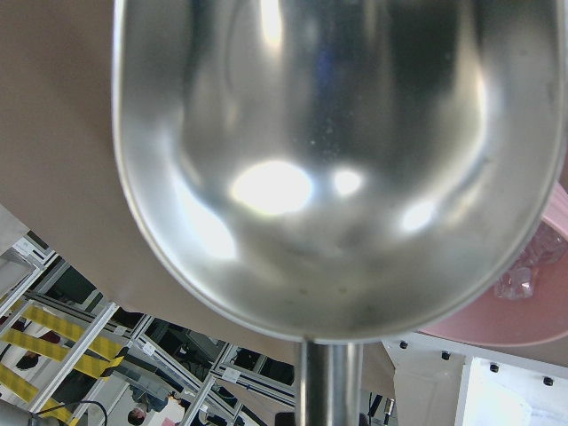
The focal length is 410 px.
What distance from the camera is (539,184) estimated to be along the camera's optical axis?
9.4 cm

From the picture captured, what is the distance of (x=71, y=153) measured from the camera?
662mm

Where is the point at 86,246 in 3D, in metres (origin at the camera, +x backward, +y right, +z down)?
(-0.977, -0.473, 0.082)

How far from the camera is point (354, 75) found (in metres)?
0.103

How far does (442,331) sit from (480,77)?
12.71 inches

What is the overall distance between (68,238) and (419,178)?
106.9 cm

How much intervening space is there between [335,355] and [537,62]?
0.083m

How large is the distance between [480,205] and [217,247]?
64mm

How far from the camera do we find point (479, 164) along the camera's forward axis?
0.100m

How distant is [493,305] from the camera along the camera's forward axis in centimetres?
35.7

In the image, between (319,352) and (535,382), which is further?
(535,382)

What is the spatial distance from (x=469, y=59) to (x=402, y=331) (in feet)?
0.217

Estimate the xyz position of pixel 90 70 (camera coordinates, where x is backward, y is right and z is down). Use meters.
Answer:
(-0.472, -0.225, -0.163)

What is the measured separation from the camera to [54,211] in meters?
0.909

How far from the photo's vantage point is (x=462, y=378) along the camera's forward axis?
0.542 m

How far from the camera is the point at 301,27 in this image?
0.101 meters

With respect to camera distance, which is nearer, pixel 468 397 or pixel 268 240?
pixel 268 240

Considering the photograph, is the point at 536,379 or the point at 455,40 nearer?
the point at 455,40

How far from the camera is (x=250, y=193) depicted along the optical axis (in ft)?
0.345

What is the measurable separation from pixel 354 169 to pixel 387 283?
0.097 feet

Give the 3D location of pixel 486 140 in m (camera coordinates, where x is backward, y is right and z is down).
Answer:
(-0.099, 0.049, -0.017)
